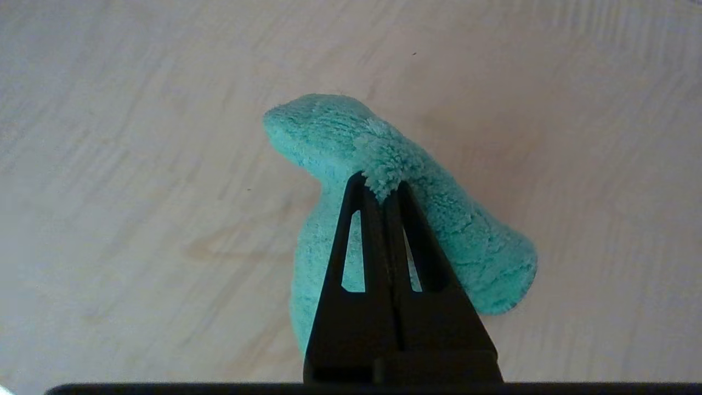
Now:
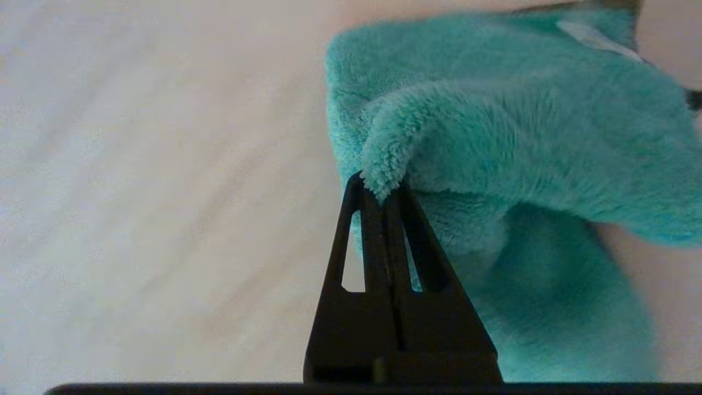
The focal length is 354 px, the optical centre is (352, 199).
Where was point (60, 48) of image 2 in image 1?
[137, 174]
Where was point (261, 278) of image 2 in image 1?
[267, 334]
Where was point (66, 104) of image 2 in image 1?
[138, 211]
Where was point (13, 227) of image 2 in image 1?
[93, 298]
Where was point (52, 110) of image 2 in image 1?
[128, 215]
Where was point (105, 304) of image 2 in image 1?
[153, 355]
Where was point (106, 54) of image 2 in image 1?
[168, 178]
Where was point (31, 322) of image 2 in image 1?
[98, 370]
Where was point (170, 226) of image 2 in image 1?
[204, 296]
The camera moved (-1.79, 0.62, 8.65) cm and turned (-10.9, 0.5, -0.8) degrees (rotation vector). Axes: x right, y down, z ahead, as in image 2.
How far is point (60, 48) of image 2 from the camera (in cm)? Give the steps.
Same point in image 1: (137, 174)
Lens distortion: small
Without the rotation = (137, 174) rotated by (10.9, -0.5, 0.8) degrees = (126, 101)
Parallax in x = 126 - 60 = 66 px
Pixels from centre = 126 - 352 = -226 px
Depth = (focal length × move right - pixels from centre × move ahead) / parallax = (354 × (-1.79) - (-226) × 8.65) / 66 = (-633.66 - (-1954.9)) / 66 = 1321.24 / 66 = 20.0 cm
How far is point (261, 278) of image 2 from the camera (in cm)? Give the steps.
Same point in image 1: (267, 334)
Lens distortion: small
Without the rotation = (267, 334) rotated by (10.9, -0.5, 0.8) degrees = (267, 260)
Parallax in y = 260 - 278 = -18 px
Pixels from centre = 260 - 199 = 61 px
Depth = (focal length × move down - pixels from centre × move ahead) / parallax = (354 × 0.62 - 61 × 8.65) / (-18) = (219.48 - 527.65) / (-18) = -308.17 / (-18) = 17.1 cm
